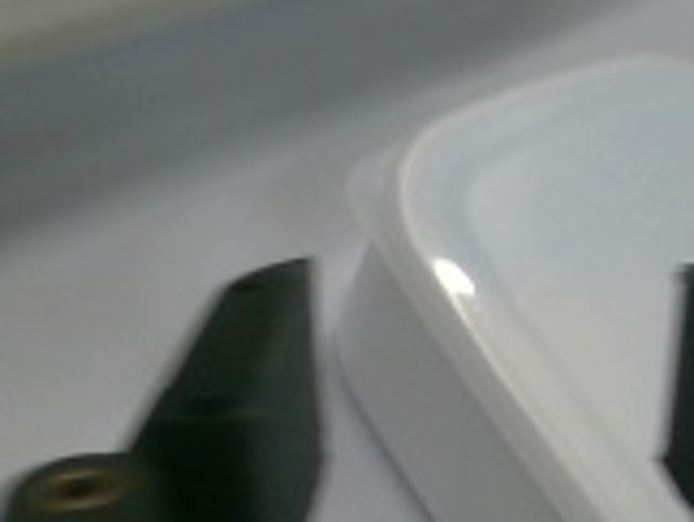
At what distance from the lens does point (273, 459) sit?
3.43 inches

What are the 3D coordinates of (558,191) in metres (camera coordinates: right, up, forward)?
(0.043, 0.014, 0.189)

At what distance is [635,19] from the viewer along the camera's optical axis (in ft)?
1.140

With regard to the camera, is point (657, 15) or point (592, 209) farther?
point (657, 15)

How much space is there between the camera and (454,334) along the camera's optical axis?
0.166 metres

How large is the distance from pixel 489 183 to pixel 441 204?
0.013m

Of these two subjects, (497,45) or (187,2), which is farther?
(497,45)

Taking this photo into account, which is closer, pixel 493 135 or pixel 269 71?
pixel 493 135

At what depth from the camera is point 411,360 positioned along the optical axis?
0.203 meters

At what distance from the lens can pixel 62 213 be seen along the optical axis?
23.3 cm

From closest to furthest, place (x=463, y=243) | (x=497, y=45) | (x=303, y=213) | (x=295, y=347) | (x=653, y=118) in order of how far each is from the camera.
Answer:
(x=295, y=347) < (x=463, y=243) < (x=653, y=118) < (x=303, y=213) < (x=497, y=45)

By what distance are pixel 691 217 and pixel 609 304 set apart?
36mm

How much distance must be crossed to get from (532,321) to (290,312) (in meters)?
0.077

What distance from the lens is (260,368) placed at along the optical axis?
0.290ft

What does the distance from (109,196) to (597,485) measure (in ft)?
0.472

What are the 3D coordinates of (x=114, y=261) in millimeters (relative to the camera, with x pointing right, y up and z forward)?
(-55, -1, 230)

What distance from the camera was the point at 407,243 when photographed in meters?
0.173

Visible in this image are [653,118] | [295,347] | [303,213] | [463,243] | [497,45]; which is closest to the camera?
[295,347]

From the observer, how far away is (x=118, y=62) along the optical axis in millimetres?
265

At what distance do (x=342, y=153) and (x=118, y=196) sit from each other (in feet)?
0.212

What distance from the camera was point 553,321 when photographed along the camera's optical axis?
0.170 metres

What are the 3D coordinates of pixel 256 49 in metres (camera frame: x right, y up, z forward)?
(-0.025, 0.061, 0.283)
